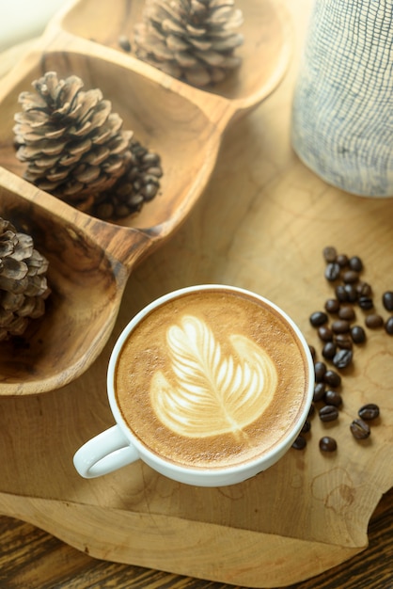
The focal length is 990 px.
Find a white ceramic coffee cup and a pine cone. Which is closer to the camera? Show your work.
White ceramic coffee cup: pixel (133, 450), depth: about 46.4 cm
Pine cone: pixel (70, 141), depth: about 52.8 cm
Compare the depths: 46.4 < 52.8
Closer: white ceramic coffee cup
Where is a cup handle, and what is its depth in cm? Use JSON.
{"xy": [104, 453], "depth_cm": 46.4}
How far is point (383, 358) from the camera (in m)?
0.531
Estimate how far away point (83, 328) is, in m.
0.510
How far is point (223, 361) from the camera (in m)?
0.481
